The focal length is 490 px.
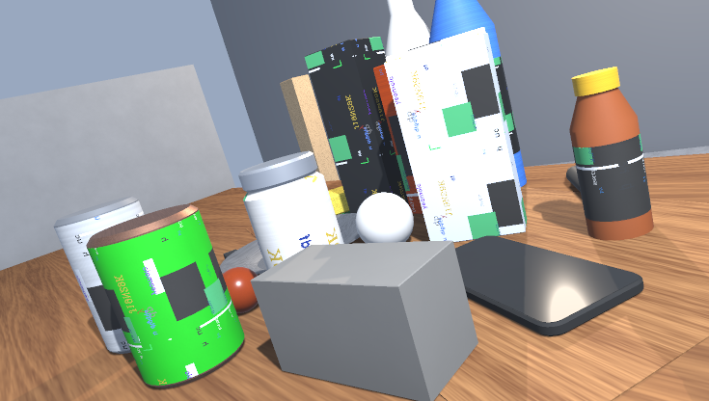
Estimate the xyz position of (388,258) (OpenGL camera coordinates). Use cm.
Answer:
(1.8, -3.1, -25.9)

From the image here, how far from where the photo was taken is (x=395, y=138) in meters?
0.561

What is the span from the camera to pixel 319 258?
294 mm

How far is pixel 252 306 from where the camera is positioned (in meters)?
0.417

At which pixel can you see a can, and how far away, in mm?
[168,295], 313 mm

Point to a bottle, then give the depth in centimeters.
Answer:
[609, 159], 33.6 centimeters

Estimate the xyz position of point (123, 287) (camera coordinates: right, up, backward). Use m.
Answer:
(-0.145, -0.055, -0.310)

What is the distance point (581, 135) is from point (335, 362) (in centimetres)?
23.3

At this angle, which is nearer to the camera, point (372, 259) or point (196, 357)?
point (372, 259)

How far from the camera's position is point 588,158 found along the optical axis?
1.129 feet

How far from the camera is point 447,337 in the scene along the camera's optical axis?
0.809 feet

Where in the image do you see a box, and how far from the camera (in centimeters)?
(458, 140), 41.5 centimeters

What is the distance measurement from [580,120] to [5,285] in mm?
1006

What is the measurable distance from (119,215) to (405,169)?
305 millimetres

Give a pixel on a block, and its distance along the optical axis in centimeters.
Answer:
[370, 315], 23.7 centimeters

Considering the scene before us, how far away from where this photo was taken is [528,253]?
35.2 centimetres

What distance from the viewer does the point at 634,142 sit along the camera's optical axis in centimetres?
33.3

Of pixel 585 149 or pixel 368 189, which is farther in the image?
pixel 368 189

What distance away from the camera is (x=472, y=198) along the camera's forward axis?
42.6 cm

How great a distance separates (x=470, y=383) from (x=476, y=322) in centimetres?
6.0
